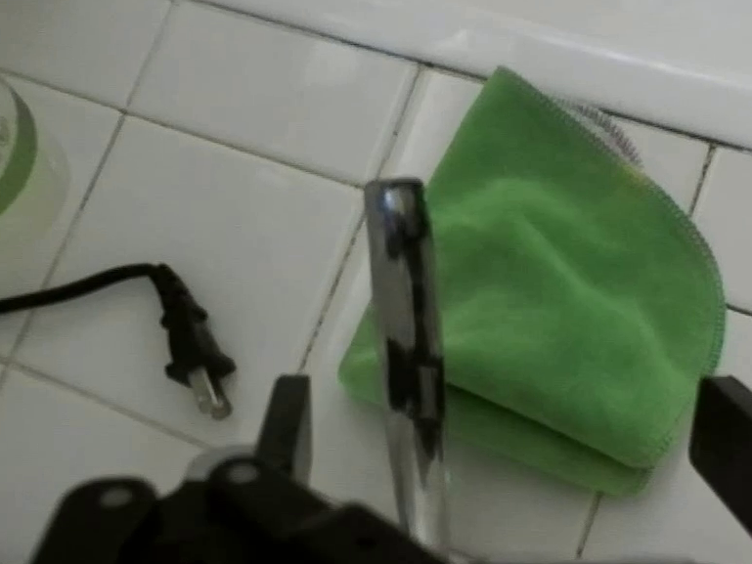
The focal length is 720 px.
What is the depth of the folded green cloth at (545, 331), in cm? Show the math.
Physical size ≈ 12.0 cm
Opposite edges: (490, 451), (631, 147)
Size in pixels = √((631 - 490)² + (451 - 147)²) = 335 px
Depth = focal length × physical size / size in pixels = 720 × 12.0 / 335 = 25.8 cm
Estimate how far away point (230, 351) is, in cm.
27.3
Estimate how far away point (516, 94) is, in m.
0.26
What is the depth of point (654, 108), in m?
0.27
